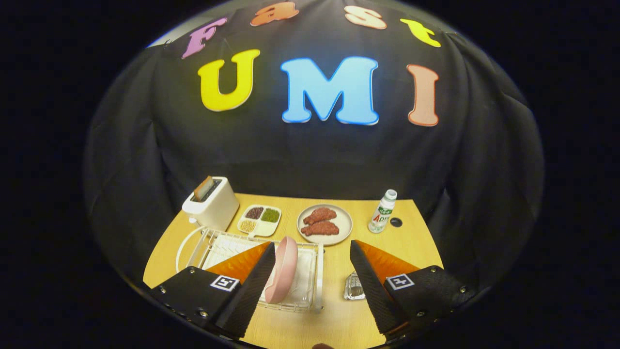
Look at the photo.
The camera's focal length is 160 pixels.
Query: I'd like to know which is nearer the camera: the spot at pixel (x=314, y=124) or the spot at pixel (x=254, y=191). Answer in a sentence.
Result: Between the spot at pixel (x=314, y=124) and the spot at pixel (x=254, y=191), the lens is nearest to the spot at pixel (x=314, y=124).
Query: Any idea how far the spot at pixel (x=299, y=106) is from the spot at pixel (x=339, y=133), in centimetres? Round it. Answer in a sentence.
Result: The distance separating the spot at pixel (x=299, y=106) and the spot at pixel (x=339, y=133) is roughly 17 centimetres.
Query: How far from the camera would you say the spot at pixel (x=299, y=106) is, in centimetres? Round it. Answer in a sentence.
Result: The spot at pixel (x=299, y=106) appears at a camera distance of 48 centimetres.
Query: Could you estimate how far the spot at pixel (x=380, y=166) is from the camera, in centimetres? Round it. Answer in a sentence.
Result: Looking through the camera, the spot at pixel (x=380, y=166) is about 58 centimetres away.
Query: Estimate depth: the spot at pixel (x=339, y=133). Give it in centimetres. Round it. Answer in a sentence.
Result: The distance from the camera to the spot at pixel (x=339, y=133) is 52 centimetres.
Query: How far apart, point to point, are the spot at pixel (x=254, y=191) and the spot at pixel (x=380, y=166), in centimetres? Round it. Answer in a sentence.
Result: Measured point to point, the spot at pixel (x=254, y=191) and the spot at pixel (x=380, y=166) are 57 centimetres apart.
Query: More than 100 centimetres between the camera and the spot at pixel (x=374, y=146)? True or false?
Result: False
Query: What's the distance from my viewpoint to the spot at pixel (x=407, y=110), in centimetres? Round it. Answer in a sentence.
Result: Measured from the camera, the spot at pixel (x=407, y=110) is 44 centimetres away.
